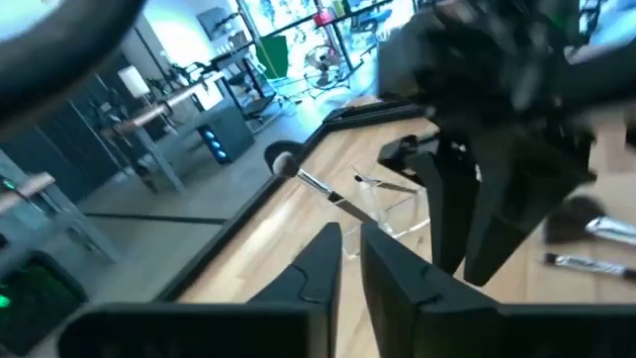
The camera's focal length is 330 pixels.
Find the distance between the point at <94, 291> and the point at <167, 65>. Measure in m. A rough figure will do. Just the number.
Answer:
2.7
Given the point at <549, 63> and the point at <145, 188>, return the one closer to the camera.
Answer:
point at <549, 63>
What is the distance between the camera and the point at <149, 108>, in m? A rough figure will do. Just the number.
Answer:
3.2
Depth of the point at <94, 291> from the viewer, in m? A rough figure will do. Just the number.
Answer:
2.4
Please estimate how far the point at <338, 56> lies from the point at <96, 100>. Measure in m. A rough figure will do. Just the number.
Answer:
2.9
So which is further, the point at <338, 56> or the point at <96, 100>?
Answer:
point at <338, 56>
